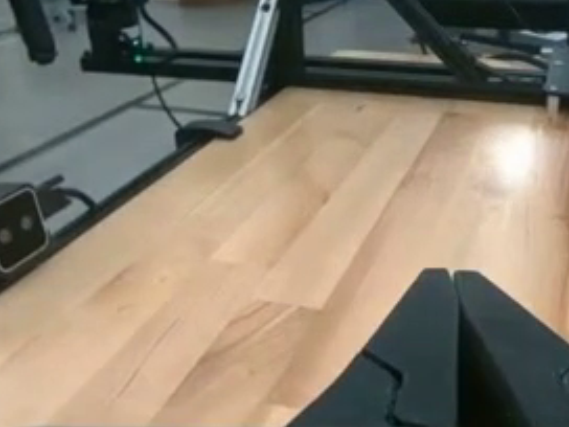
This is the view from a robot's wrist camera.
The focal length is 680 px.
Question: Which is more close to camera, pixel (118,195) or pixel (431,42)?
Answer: pixel (118,195)

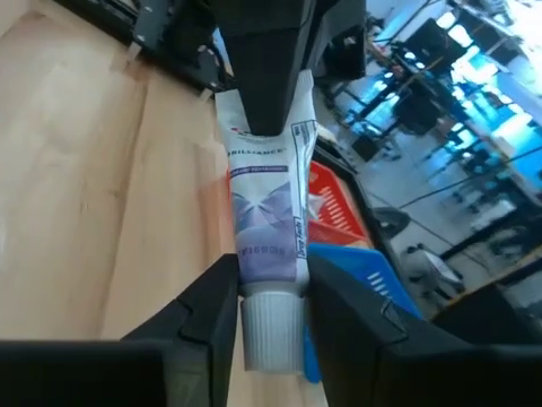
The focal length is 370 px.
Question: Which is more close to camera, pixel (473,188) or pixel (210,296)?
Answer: pixel (210,296)

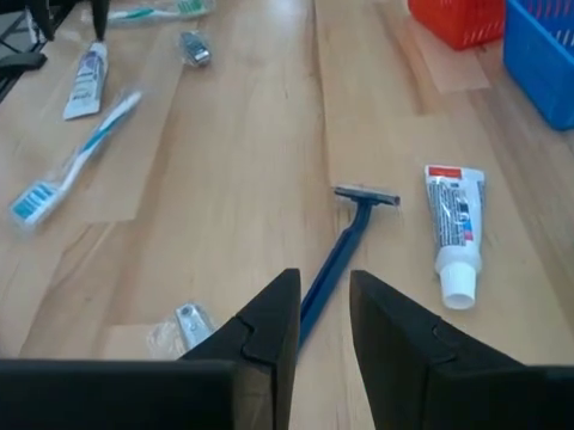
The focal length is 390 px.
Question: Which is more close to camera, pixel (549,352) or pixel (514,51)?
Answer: pixel (549,352)

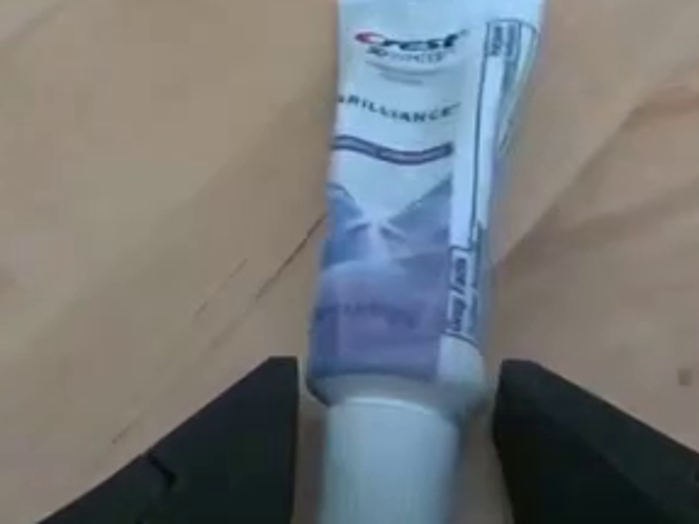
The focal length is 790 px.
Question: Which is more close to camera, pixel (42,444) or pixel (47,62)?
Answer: pixel (42,444)

